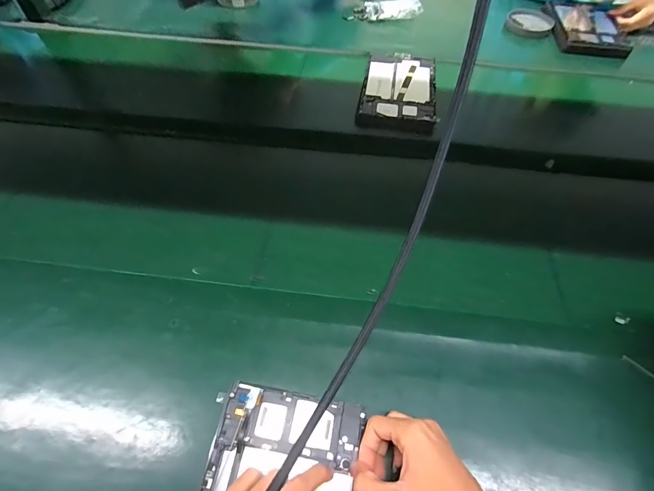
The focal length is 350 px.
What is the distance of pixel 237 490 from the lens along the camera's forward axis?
314 millimetres

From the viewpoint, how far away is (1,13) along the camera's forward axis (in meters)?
0.923

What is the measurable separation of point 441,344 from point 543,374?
4.87 inches

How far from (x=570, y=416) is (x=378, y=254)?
0.997 feet

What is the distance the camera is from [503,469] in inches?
14.75

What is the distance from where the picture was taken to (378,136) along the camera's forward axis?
0.688 m

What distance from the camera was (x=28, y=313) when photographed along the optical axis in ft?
1.522

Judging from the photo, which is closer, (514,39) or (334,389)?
(334,389)

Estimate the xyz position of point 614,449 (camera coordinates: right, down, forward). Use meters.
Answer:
(0.314, 0.223, 0.383)

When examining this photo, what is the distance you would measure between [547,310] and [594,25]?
78.5cm

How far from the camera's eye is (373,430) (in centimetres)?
35.0

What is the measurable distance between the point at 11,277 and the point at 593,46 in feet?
3.915

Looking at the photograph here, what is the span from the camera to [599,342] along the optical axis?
0.459m

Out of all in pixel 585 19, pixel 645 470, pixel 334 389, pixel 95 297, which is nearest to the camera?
pixel 334 389

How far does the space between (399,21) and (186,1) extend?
0.529 metres

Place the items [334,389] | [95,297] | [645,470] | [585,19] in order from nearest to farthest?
1. [334,389]
2. [645,470]
3. [95,297]
4. [585,19]

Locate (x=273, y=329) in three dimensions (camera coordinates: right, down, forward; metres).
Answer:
(-0.070, 0.109, 0.457)

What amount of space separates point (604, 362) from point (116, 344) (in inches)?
24.25

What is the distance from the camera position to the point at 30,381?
0.424 m

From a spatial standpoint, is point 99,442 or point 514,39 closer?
point 99,442

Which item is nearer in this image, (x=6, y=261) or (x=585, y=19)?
(x=6, y=261)

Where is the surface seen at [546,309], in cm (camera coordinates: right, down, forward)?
(30.9, 9.0, 49.3)

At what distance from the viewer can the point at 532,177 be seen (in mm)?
630
